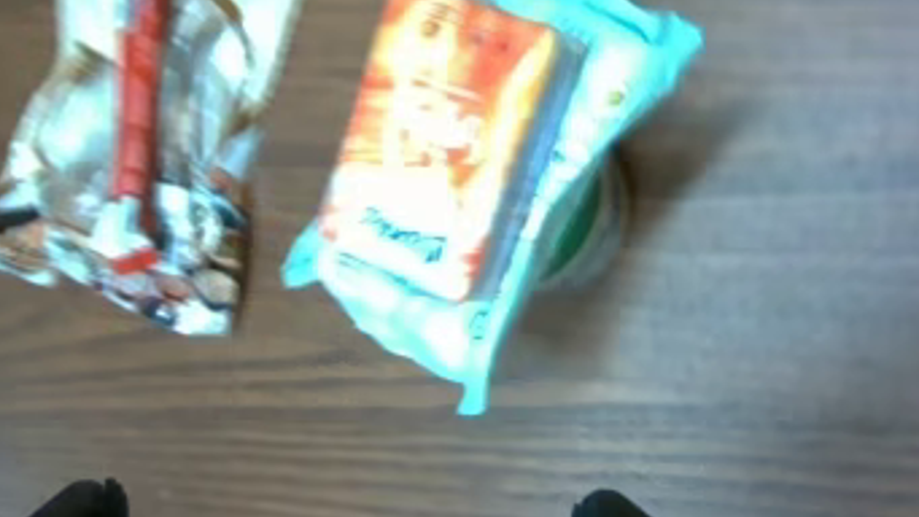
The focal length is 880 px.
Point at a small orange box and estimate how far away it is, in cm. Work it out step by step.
Pixel: (459, 68)
Edge pixels: (388, 270), (481, 3)
Apparent size = √((481 − 388)² + (270 − 3)²) = 283 px
Actual size ≈ 7.4 cm
Distance from the camera = focal length × actual size ÷ apparent size = 880 × 7.4 ÷ 283 = 23.0 cm
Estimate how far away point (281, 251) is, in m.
0.400
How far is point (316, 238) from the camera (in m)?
0.259
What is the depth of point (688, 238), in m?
0.321
